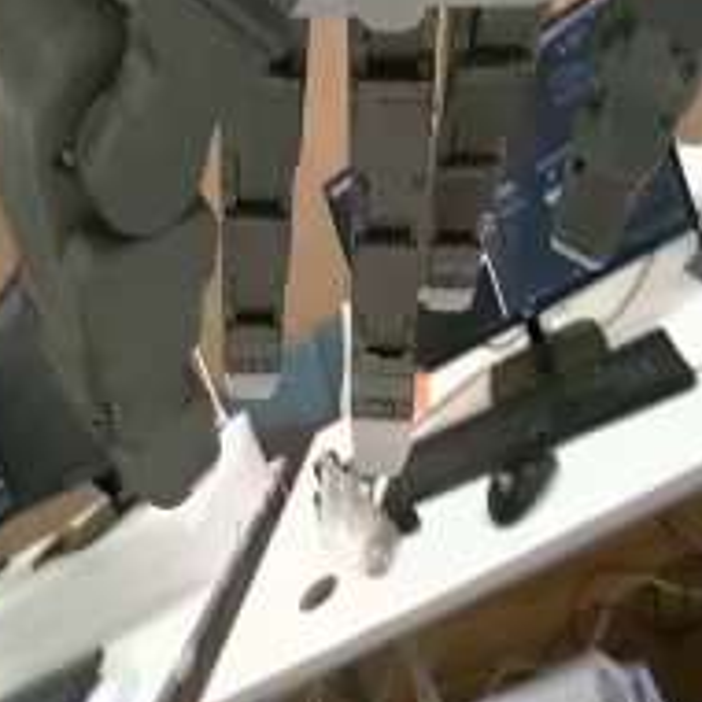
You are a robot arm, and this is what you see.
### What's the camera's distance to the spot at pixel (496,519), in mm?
581

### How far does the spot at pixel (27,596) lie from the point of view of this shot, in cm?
92.0

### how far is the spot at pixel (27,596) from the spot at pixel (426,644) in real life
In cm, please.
116.6

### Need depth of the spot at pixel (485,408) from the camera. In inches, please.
32.7

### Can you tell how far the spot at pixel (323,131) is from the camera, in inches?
99.9

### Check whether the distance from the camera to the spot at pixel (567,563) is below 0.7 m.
No

